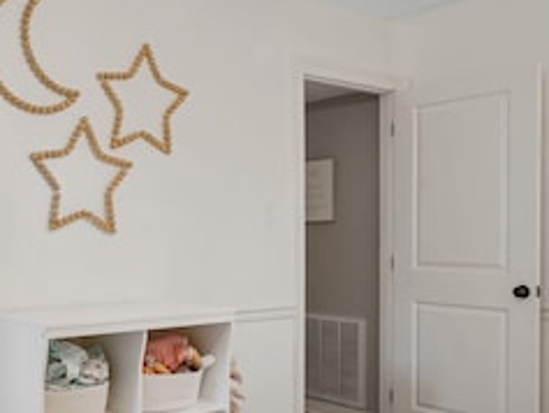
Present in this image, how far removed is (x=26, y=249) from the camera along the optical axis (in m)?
2.59

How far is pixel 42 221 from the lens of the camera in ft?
8.69

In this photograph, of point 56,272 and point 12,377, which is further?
point 56,272

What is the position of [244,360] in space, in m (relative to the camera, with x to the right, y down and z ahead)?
(-0.16, 0.73, 3.43)

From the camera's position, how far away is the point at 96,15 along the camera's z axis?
288 cm

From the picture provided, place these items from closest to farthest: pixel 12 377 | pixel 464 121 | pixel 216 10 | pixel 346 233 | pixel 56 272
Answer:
pixel 12 377, pixel 56 272, pixel 216 10, pixel 464 121, pixel 346 233

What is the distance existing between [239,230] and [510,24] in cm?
176

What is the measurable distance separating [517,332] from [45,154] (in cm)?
244

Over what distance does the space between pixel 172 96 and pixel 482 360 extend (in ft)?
6.76

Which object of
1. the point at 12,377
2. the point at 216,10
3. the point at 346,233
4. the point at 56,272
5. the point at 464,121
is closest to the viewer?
the point at 12,377

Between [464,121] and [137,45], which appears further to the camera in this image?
[464,121]

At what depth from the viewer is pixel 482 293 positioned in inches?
154

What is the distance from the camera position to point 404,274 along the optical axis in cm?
421

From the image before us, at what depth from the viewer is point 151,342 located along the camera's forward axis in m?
2.65

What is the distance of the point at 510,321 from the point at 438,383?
520 mm

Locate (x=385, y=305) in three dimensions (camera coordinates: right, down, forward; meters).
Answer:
(0.59, 0.56, 4.29)

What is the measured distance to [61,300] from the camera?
270 cm

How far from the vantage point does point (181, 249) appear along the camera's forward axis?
126 inches

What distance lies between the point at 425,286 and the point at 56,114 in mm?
2288

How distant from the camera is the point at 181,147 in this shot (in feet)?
10.5

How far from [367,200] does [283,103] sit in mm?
1272

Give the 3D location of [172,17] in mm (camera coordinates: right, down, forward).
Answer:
(-462, -831, 3183)

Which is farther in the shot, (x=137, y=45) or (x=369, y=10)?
(x=369, y=10)
